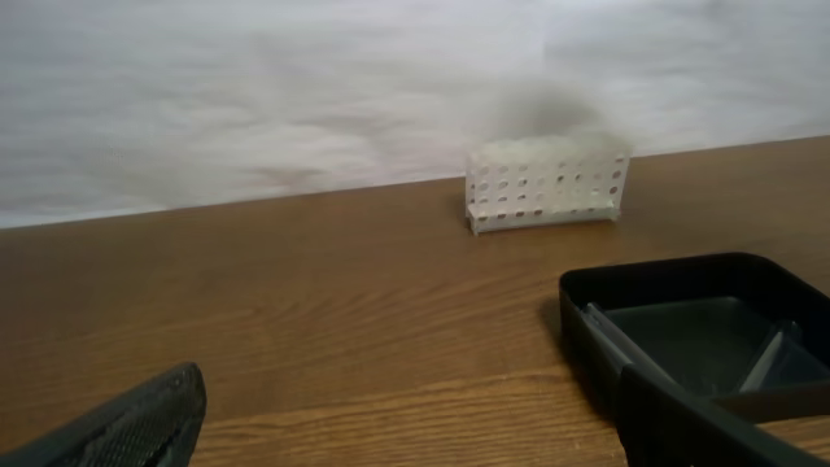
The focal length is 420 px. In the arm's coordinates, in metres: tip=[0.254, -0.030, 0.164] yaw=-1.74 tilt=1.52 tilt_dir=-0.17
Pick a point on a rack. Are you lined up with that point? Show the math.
Rack: at (547, 184)
Spot straight below the gripper: below the picture
Offset right in the picture ≈ 0.144 m
Offset up in the picture ≈ 0.381 m
Picture right, in the arm's axes = (cos(yaw), sin(yaw)) = (cos(-1.74), sin(-1.74)) = (-0.168, -0.986)
Picture up, in the arm's axes = (-sin(yaw), cos(yaw)) = (0.986, -0.168)
Move = offset right × picture right + offset up × picture up = 0.144 × (-0.168, -0.986) + 0.381 × (0.986, -0.168) = (0.351, -0.206) m
New position = tip + move = (0.254, -0.030) + (0.351, -0.206) = (0.605, -0.236) m
Distance to move = √(0.351² + (-0.206)²) = 0.407 m
Lined up (within 0.02 m)? 0.407 ≥ 0.02, so no
